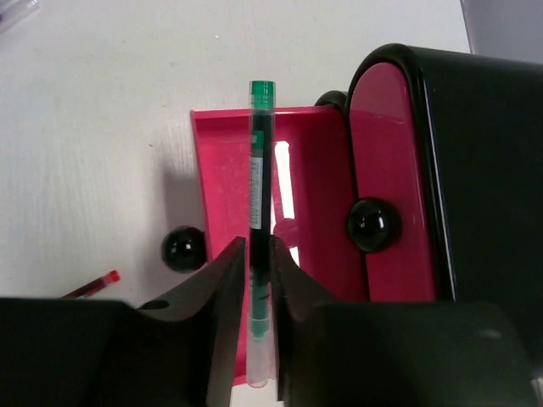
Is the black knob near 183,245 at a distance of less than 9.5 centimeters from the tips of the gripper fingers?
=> Yes.
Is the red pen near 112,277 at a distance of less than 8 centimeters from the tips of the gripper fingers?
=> No.
